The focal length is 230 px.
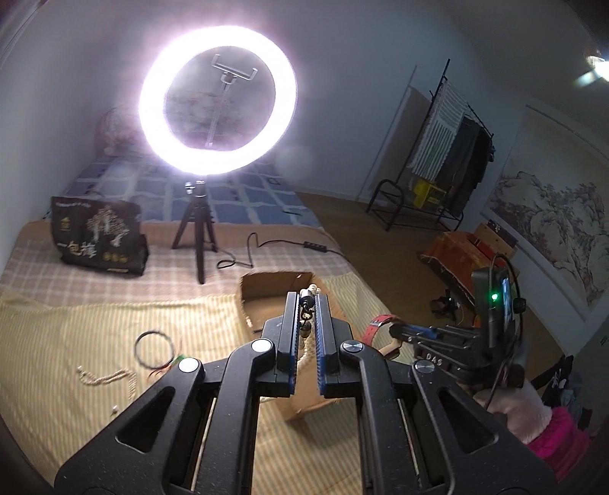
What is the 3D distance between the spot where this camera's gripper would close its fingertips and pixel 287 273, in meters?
0.337

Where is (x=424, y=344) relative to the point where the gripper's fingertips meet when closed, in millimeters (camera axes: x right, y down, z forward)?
(122, 72, 70)

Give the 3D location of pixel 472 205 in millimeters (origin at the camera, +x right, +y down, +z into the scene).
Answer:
(2403, -498, 2720)

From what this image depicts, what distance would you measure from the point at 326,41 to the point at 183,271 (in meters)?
1.780

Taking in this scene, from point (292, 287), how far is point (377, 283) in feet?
2.972

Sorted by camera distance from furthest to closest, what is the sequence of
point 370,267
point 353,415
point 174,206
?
1. point 370,267
2. point 174,206
3. point 353,415

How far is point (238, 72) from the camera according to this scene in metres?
0.278

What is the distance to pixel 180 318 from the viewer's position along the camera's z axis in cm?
35.2

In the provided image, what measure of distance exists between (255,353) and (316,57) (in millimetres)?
1866

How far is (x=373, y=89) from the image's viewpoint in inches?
65.45

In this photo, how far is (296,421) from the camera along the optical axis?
0.898ft

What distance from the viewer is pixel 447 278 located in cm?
152.6

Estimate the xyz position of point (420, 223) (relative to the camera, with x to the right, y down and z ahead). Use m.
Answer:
(1.374, -0.196, 2.558)

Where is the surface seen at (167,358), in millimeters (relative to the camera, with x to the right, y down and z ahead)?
(-214, 183, 285)

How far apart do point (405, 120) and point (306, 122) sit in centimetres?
108.0

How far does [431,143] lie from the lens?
1.740 metres

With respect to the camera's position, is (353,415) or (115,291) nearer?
(353,415)

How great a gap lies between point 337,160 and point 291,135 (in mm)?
515

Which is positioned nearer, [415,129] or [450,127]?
[450,127]

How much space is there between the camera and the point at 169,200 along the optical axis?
26.32 inches

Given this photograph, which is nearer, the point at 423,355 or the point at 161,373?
the point at 423,355

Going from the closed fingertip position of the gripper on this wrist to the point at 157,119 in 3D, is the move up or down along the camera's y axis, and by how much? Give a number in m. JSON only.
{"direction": "up", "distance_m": 0.215}

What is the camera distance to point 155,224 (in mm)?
527

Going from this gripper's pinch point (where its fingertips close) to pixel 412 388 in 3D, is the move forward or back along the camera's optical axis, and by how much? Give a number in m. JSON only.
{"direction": "back", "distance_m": 0.069}

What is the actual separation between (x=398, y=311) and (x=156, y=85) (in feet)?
4.164

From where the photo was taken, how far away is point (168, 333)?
0.320 m

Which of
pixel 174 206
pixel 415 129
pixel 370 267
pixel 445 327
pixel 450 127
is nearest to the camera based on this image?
pixel 445 327
